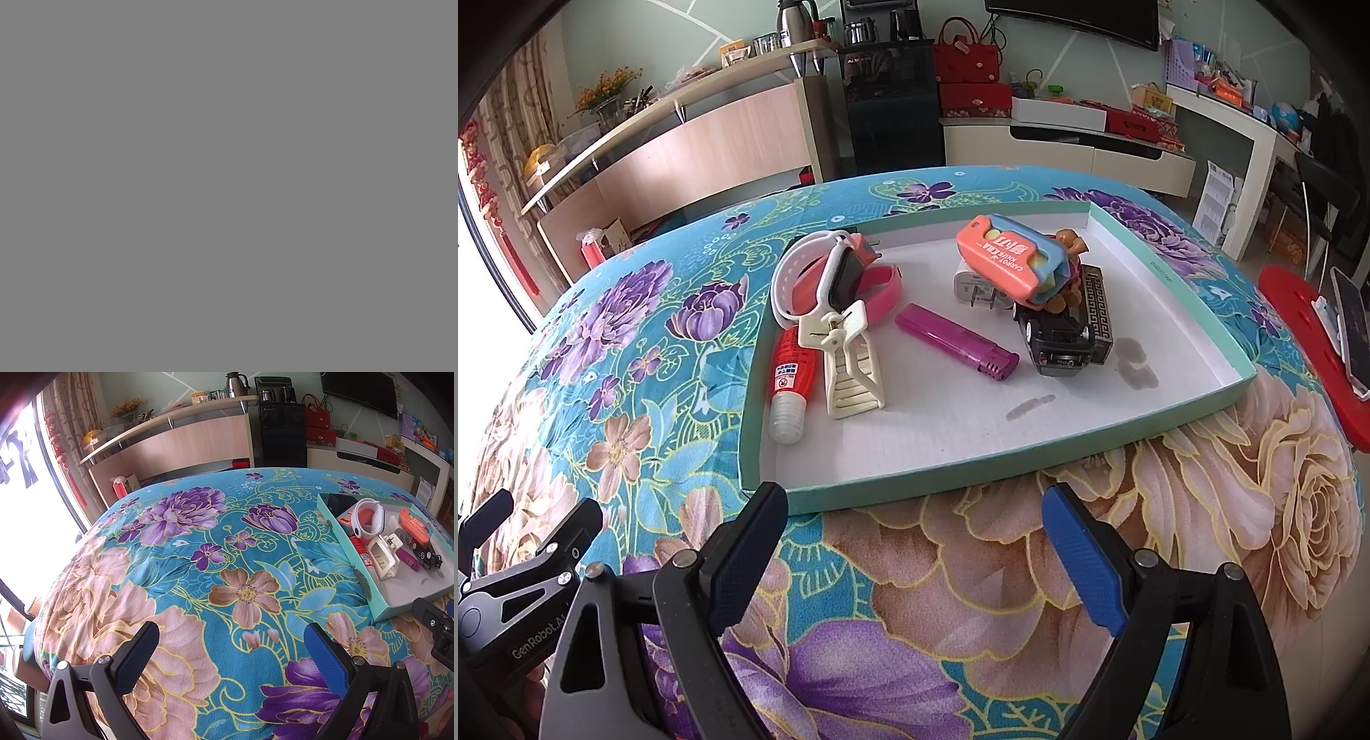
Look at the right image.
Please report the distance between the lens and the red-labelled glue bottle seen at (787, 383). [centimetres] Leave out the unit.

18.2

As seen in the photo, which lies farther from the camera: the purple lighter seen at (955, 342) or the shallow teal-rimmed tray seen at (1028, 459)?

purple lighter

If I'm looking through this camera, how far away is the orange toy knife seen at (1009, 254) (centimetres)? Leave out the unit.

17.9

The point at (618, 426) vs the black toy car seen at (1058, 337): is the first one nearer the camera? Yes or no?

No

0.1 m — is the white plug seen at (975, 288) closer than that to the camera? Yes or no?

No

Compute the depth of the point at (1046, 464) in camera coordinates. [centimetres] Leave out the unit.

14.9

